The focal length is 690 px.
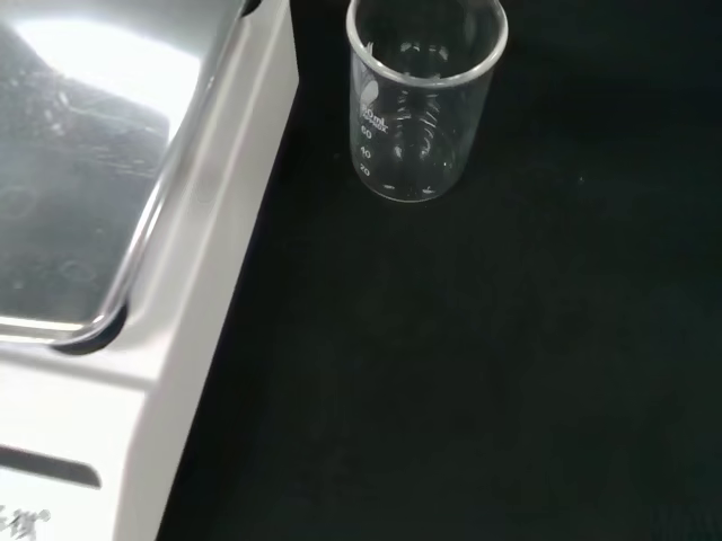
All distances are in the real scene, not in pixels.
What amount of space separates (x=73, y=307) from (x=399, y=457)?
0.393 feet

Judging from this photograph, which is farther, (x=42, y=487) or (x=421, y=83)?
(x=421, y=83)

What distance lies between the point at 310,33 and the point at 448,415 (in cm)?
18.8

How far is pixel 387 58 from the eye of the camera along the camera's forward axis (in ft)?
0.873

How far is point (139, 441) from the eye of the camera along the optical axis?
0.625 ft

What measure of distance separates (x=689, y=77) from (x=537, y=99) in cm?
7.2

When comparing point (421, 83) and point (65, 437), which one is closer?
point (65, 437)

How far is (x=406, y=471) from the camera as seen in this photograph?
0.239 meters

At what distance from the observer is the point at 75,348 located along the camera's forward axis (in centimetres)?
18.5

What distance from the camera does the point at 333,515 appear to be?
0.233 meters

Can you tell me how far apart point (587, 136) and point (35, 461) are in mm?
244

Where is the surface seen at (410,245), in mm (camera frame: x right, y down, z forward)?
(18, -11, 277)

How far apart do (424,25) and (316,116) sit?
0.067 m

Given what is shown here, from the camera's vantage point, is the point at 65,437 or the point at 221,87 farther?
the point at 221,87

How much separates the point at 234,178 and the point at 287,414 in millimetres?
86

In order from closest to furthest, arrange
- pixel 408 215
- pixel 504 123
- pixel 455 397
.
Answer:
pixel 455 397
pixel 408 215
pixel 504 123

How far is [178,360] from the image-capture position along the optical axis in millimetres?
208

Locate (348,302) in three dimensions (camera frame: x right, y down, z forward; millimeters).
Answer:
(-6, 12, 266)

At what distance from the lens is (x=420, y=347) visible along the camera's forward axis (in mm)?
259

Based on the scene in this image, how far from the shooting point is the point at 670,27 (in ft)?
1.082

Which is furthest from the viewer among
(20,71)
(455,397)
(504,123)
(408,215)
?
(504,123)

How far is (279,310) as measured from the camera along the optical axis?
26.4 centimetres

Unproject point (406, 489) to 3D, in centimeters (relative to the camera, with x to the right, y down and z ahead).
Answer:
(1.5, 7.5, 23.7)
